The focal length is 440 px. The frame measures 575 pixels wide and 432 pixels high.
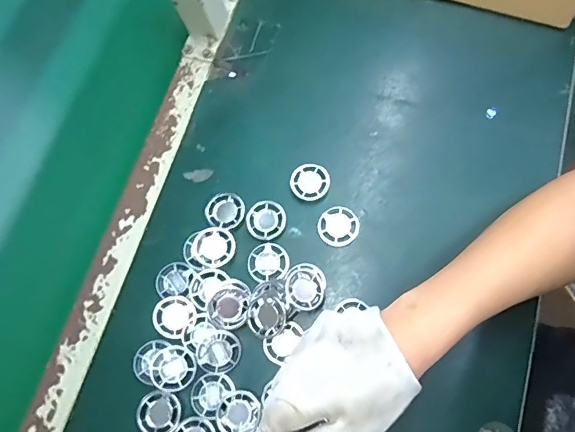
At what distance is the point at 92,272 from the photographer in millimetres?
476

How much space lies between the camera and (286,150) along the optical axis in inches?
19.31

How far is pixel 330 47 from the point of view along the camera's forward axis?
514 millimetres

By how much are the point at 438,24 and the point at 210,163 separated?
0.300 metres

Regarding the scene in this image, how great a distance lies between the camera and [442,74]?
1.564ft

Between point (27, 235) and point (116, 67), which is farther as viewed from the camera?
point (116, 67)

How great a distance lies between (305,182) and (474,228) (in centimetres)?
18.1

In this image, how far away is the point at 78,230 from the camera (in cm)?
51.3

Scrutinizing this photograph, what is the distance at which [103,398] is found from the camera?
16.71 inches

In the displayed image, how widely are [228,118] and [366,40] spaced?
183 mm

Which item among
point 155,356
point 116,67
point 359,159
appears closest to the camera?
point 155,356

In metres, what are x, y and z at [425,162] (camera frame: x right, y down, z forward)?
(0.148, -0.057, 0.458)

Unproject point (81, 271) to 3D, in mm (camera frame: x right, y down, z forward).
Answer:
(-222, 61, 508)

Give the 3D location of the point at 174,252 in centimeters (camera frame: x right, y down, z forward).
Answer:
(-11.0, 3.7, 45.4)

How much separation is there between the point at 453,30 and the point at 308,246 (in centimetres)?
29.6

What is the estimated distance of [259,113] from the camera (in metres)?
0.504

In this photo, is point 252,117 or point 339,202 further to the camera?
point 252,117

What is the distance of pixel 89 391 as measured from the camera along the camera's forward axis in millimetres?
432

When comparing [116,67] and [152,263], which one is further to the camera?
[116,67]

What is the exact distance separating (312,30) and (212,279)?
309 millimetres

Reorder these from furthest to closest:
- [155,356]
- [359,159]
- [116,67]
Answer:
[116,67]
[359,159]
[155,356]

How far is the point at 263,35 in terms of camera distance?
1.729ft

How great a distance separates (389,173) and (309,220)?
0.322ft
